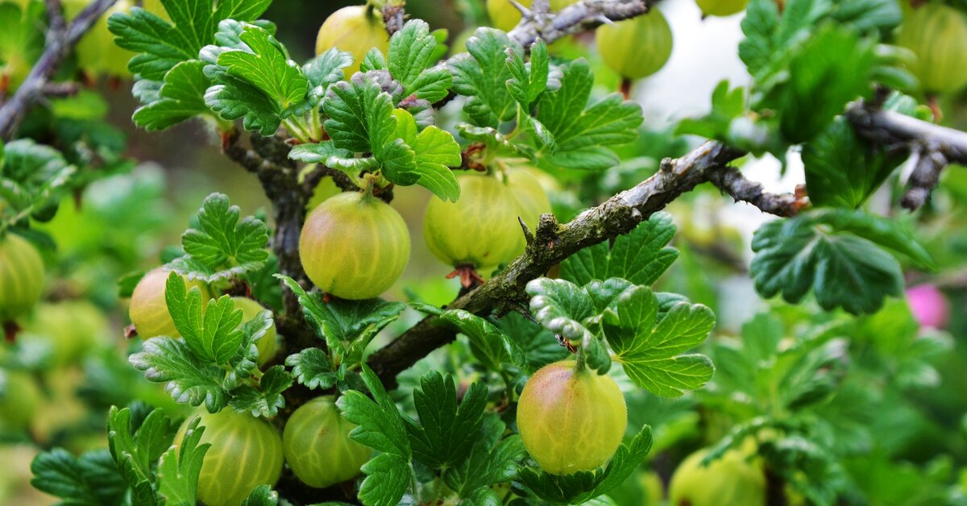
Could you tell me the width of the thick branch @ x=560, y=249? (in inches) Tell me briefly.
Approximately 0.3 inches.
How wide is the gooseberry @ x=570, y=418 where the fingers would close on it? (in inches) Tell me briefly.
Somewhere near 0.8 inches.
Let me know the depth of the thick branch @ x=560, y=249. (in inches) Tell me briefly.
The camera is 8.1 inches from the thick branch @ x=560, y=249.
Tell me the distance between the green leaf @ x=826, y=263 and the gooseberry @ x=570, y=418. (in inches) Tell me briefly.
Approximately 2.0 inches.
